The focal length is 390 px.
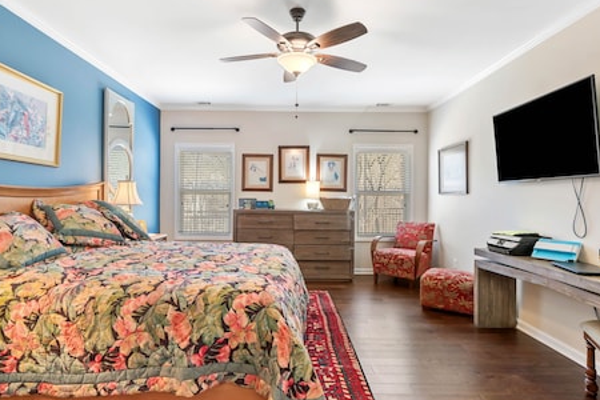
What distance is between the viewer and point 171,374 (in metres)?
1.87

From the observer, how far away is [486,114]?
4168 mm

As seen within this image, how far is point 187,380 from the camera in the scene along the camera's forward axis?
6.12ft

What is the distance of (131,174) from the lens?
479cm

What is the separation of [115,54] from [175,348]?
3.08m

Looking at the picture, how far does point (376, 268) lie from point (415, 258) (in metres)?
0.55

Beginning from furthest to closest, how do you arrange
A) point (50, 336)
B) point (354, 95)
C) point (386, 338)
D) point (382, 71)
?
point (354, 95) → point (382, 71) → point (386, 338) → point (50, 336)

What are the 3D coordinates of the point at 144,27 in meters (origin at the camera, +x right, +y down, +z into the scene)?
(-1.28, -1.42, 3.12)

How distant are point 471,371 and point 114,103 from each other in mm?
4251

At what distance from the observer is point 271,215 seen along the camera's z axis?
5.48 metres

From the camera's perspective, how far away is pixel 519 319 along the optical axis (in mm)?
3587

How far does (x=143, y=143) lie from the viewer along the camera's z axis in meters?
5.25

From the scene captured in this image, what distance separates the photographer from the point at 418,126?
598 cm

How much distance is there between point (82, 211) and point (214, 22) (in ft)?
5.92

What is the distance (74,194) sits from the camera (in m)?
3.50

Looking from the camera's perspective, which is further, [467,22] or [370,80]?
[370,80]

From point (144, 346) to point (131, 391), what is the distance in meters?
0.22

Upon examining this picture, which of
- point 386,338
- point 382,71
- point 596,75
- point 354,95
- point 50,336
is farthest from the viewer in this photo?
point 354,95

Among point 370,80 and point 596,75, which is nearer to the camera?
point 596,75

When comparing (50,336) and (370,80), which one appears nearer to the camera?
(50,336)

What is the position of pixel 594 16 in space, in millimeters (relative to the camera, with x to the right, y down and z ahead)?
(2053, -1285, 2662)

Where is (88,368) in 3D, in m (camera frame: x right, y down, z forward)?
(-1.01, 0.80, 1.88)

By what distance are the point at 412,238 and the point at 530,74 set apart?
274cm
